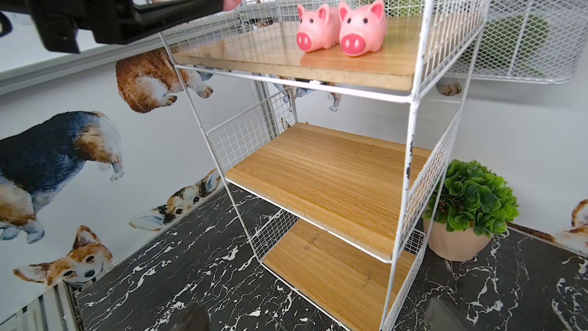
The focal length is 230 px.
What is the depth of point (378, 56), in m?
0.165
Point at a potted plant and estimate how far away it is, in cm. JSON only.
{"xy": [477, 206], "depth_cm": 36.6}
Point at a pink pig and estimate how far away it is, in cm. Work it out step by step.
Location: (363, 20)
Endpoints: (340, 29), (386, 26)
Size in pixels = √((386 - 340)² + (29 - 26)²) = 46 px
True size ≈ 3.2 cm
Depth = focal length · true size / size in pixels = 230 · 3.2 / 46 = 16.0 cm
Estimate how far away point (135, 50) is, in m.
0.542
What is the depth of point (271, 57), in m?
0.209
